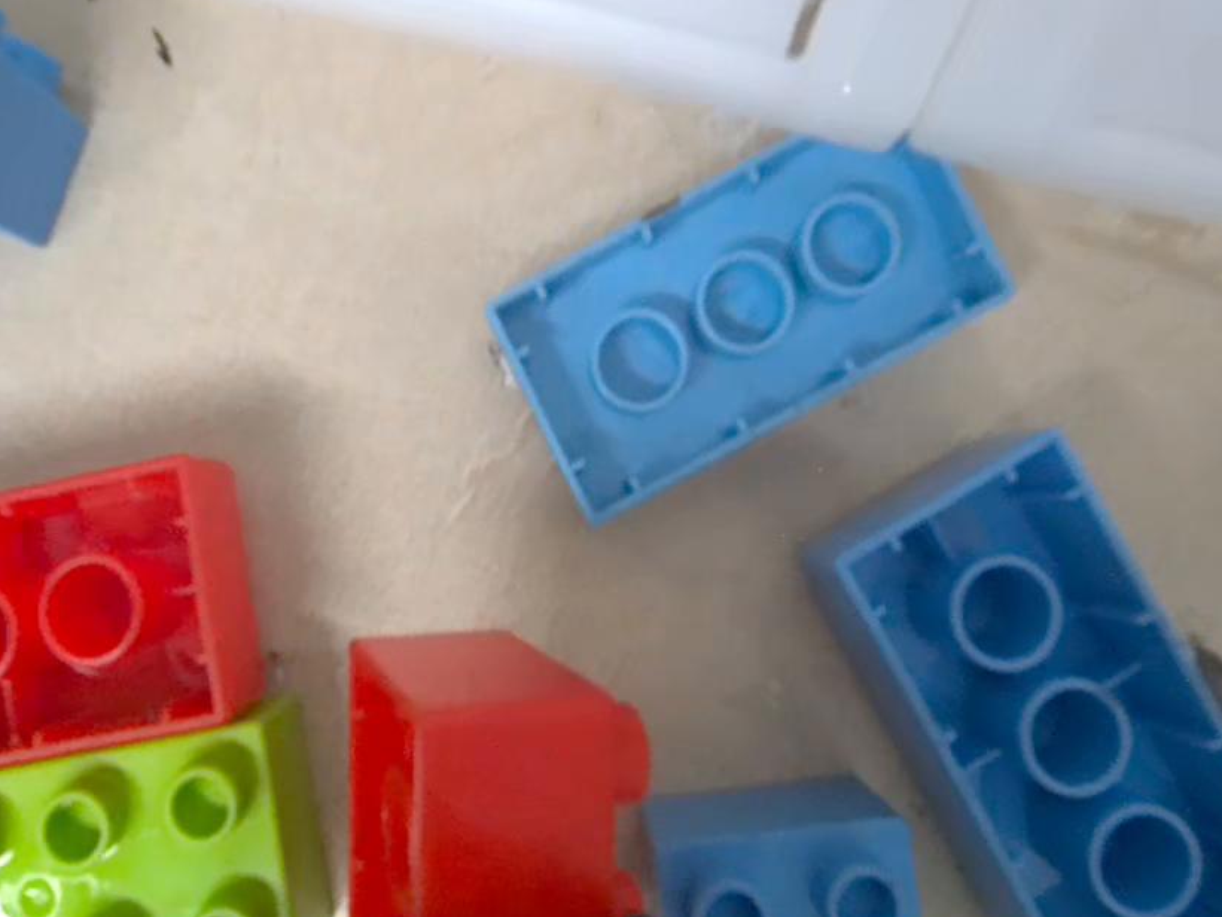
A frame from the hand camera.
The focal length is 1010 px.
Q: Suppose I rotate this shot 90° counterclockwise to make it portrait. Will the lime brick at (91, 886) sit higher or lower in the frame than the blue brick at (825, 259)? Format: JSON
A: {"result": "lower"}
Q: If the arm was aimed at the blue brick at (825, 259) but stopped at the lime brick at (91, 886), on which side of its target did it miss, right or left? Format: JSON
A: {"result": "left"}
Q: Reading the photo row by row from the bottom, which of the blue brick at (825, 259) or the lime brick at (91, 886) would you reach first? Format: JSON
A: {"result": "the lime brick"}
